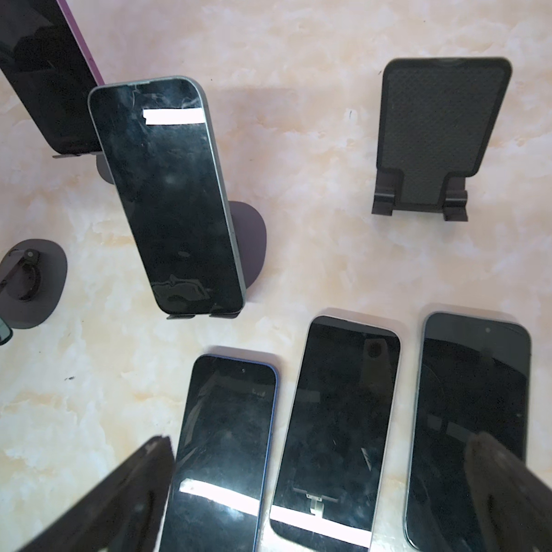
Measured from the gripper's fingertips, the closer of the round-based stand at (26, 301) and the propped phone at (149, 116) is the propped phone.
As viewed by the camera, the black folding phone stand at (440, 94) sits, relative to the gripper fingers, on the right.
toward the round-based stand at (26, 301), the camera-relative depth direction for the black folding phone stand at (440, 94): farther
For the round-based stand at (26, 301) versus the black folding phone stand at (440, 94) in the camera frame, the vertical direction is down.
